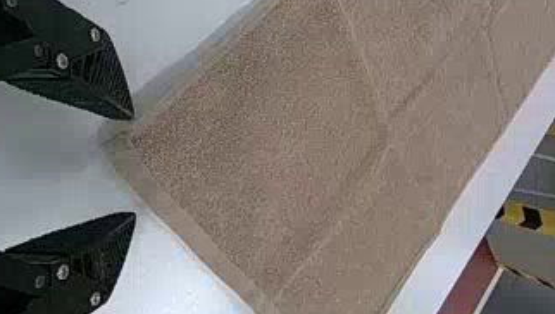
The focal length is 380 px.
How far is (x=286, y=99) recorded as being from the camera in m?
0.275

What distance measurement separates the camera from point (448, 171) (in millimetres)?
432

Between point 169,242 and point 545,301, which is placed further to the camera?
point 545,301

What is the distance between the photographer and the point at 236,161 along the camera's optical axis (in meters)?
0.259

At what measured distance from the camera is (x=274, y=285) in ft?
0.989

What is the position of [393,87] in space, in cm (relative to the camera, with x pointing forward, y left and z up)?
(34.6, -10.6, 6.4)

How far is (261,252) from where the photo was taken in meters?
0.287

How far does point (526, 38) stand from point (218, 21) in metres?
0.439

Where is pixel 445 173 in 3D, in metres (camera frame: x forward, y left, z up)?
(0.428, -0.190, -0.019)

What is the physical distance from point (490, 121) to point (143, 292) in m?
0.439

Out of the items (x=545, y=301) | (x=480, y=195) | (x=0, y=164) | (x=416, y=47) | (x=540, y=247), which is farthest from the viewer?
(x=545, y=301)

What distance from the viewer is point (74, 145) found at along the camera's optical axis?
8.00 inches

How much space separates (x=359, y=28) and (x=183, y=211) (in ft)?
0.654

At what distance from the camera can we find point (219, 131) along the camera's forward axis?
247 millimetres

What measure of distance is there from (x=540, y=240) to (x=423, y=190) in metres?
2.243

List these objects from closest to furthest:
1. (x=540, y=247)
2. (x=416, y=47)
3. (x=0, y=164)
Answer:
(x=0, y=164) < (x=416, y=47) < (x=540, y=247)

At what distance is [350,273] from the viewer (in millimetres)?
356

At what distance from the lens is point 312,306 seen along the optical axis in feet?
1.094

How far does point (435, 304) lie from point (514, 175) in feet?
0.754

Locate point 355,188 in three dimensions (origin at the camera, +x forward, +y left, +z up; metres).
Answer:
(0.339, -0.070, -0.029)

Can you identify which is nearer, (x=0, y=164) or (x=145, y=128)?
(x=0, y=164)

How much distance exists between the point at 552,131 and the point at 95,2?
279.0 cm

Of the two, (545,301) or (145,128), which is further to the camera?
(545,301)
